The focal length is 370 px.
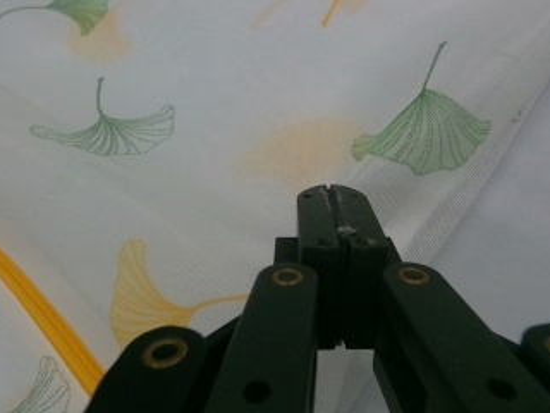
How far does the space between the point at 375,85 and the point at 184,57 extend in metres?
0.097

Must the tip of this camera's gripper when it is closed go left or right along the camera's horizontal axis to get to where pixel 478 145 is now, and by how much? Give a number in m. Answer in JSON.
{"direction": "right", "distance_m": 0.050}

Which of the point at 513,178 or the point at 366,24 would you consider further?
the point at 366,24

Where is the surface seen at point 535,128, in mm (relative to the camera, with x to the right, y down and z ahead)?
(89, -27, 120)

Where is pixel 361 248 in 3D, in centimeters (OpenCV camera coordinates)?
(1.8, 0.9, 7.5)

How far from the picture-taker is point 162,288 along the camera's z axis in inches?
5.35

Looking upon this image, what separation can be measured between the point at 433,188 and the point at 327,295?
6.0 centimetres

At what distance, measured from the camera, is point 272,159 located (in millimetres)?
153

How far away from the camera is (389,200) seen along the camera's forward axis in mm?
120

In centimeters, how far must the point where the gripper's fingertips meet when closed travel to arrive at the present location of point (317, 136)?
5.2

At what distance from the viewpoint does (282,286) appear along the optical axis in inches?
2.74

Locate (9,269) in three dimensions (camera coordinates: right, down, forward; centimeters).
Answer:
(-11.5, 2.7, 17.2)

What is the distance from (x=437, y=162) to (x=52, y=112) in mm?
189

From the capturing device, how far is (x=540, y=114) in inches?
4.76

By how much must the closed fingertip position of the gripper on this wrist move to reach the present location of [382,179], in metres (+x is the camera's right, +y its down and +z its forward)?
(0.018, -0.015, 0.013)

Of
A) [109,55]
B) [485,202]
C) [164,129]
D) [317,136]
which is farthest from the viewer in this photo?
[109,55]

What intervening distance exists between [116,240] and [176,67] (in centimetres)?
9.0

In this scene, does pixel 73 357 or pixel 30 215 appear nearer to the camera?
pixel 73 357

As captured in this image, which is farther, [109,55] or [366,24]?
[109,55]

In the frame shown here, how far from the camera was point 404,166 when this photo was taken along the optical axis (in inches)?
4.91

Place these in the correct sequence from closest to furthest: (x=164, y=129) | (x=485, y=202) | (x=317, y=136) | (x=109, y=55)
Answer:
1. (x=485, y=202)
2. (x=317, y=136)
3. (x=164, y=129)
4. (x=109, y=55)

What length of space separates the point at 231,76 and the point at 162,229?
0.263 feet

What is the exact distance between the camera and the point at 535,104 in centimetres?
12.4

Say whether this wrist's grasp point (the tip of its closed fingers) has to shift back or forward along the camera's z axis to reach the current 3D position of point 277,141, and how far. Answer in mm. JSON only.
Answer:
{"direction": "forward", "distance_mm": 47}

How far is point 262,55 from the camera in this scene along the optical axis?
17.8cm

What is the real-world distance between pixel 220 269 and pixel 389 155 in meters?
0.071

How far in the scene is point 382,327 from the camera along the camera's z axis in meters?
0.074
